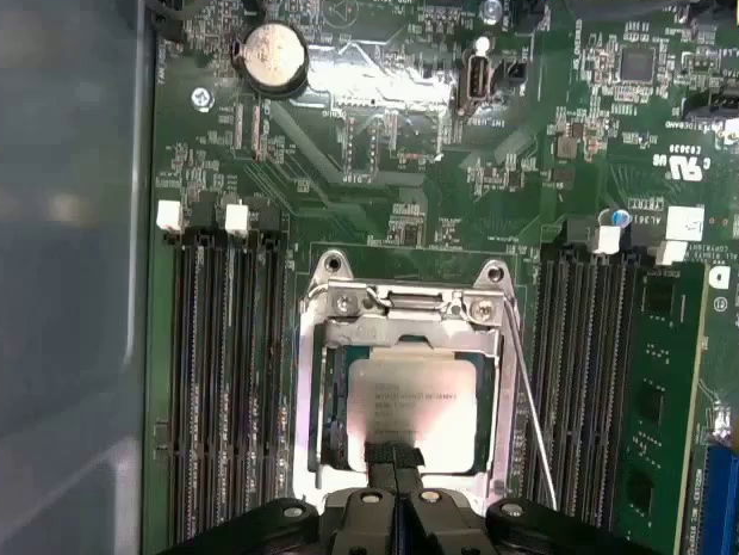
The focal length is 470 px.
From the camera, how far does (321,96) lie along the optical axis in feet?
0.526

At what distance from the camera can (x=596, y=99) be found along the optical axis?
0.164 m

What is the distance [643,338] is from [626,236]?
0.114ft

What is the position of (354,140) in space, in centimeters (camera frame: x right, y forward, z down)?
(-0.5, 16.1, -4.7)

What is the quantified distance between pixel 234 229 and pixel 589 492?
0.154 m

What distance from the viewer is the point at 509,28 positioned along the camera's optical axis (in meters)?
0.160

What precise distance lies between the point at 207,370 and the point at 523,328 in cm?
11.0

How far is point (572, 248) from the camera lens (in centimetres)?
15.9

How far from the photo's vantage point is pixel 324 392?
0.154m

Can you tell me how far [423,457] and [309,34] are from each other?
0.483ft

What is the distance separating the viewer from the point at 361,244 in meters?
0.162

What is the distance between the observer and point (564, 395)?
167 millimetres

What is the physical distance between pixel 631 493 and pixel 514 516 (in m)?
0.082

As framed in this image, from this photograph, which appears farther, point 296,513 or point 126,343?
point 126,343

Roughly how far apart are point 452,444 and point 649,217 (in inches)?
4.16

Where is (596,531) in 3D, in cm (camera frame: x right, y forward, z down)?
(4.6, 9.4, 5.1)

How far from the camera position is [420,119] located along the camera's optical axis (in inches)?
6.38

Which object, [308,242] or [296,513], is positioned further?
[308,242]

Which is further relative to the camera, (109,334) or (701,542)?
(701,542)

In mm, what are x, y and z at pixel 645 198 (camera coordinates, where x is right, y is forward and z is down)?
(98, 167, -28)

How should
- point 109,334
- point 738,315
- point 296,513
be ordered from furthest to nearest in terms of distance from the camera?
point 738,315 > point 109,334 > point 296,513

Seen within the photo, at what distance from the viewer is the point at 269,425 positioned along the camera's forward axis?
0.533 ft

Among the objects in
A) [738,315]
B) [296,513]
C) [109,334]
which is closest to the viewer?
[296,513]
